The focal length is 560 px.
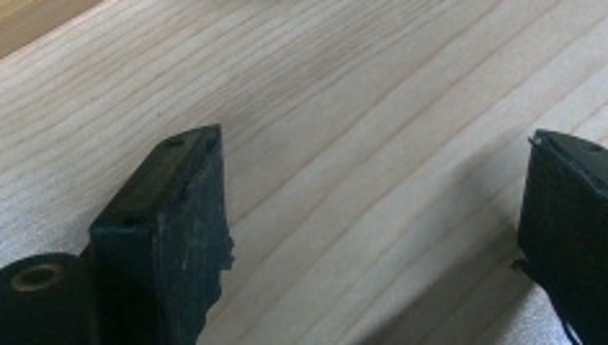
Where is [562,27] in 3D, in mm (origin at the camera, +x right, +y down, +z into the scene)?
(57, -32, 121)

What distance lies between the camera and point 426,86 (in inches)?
4.61

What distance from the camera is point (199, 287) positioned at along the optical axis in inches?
3.11

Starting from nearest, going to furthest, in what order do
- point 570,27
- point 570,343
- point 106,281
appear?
point 106,281 → point 570,343 → point 570,27

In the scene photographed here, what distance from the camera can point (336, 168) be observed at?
0.11m

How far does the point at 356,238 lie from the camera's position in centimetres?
10.8

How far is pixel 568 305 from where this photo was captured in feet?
0.26

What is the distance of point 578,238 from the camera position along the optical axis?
3.01 inches

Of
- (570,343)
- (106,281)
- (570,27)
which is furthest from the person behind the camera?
(570,27)

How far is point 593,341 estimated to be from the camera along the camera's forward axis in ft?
0.24

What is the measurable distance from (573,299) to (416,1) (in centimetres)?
7.3

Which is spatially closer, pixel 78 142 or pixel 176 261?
pixel 176 261

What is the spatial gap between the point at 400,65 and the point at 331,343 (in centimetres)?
5.9

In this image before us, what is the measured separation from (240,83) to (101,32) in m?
0.03

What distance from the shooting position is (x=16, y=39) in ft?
0.39

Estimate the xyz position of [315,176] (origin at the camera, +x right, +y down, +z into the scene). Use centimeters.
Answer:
(0.2, 0.1, 11.2)

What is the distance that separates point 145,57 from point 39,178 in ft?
0.11

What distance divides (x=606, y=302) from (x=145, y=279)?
5.8 centimetres

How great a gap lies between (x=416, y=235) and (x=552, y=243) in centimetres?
2.9

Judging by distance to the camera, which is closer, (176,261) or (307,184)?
(176,261)

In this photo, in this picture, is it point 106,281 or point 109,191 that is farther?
point 109,191

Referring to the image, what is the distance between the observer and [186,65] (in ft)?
0.39

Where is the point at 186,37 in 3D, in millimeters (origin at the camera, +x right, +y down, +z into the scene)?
(-25, -30, 122)
